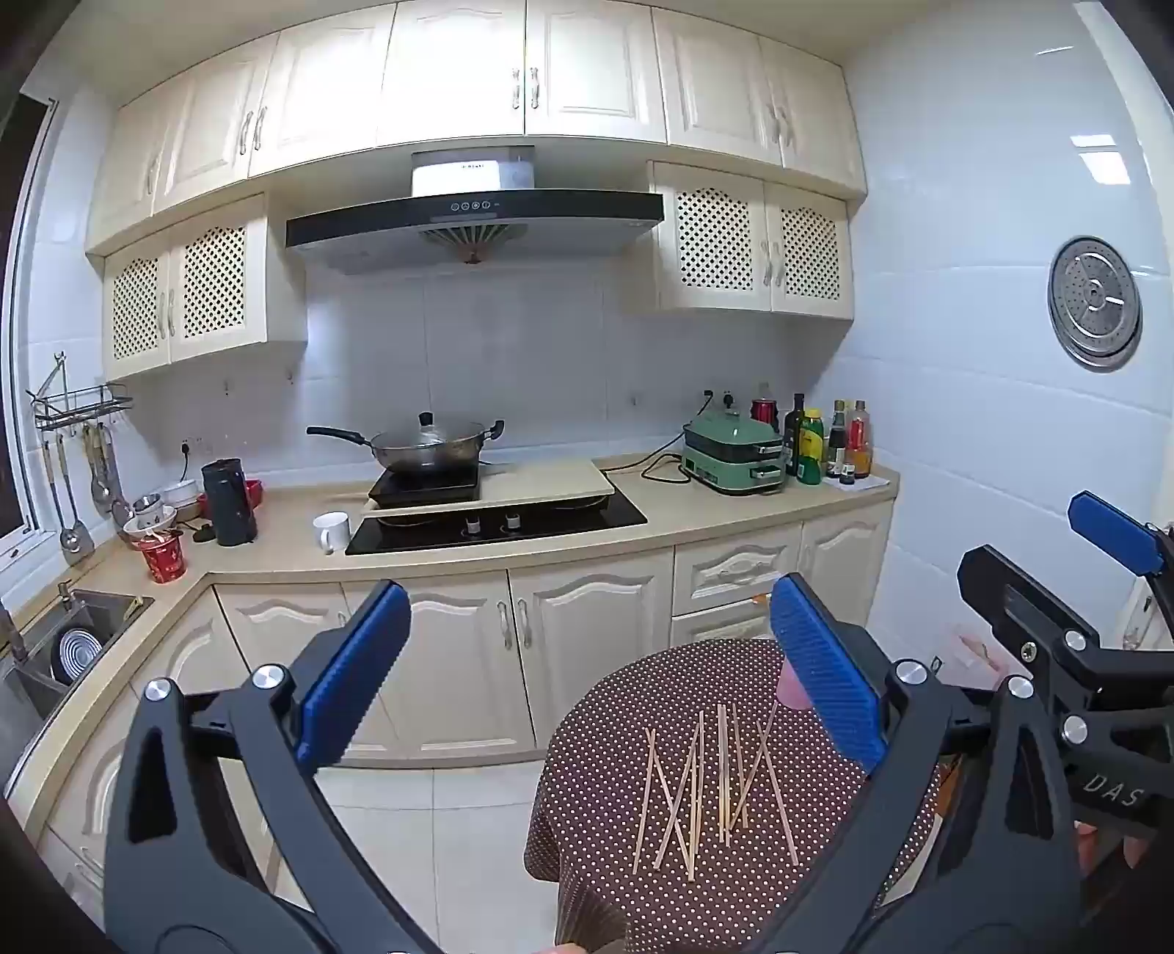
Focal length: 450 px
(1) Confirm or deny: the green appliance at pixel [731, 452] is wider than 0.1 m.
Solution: Yes
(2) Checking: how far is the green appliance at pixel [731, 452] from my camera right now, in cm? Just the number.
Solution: 121.4
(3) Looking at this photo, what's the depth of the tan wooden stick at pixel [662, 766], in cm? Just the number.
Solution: 48.7
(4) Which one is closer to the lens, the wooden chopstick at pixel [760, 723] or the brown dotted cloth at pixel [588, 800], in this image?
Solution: brown dotted cloth
